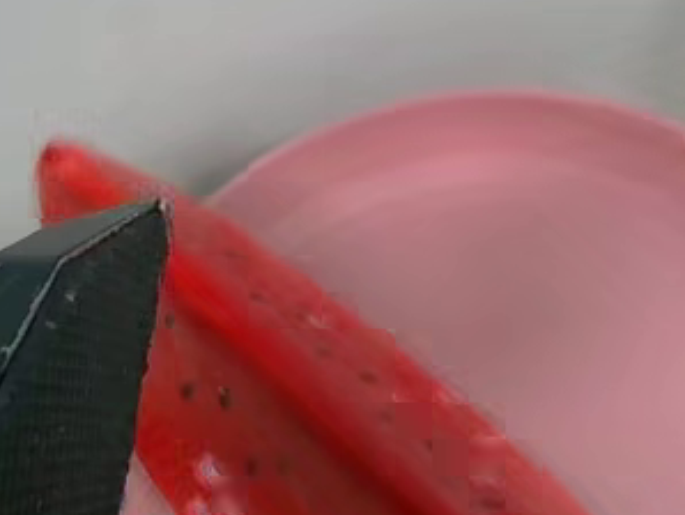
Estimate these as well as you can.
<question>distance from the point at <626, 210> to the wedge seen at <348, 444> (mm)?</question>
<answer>~105 mm</answer>
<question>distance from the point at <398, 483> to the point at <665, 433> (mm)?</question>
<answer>~75 mm</answer>
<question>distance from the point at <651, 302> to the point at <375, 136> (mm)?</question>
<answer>~89 mm</answer>
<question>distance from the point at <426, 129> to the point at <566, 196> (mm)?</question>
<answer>~45 mm</answer>
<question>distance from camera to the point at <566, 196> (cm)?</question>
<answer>~24.6 cm</answer>
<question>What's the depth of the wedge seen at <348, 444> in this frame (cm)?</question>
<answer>~18.5 cm</answer>
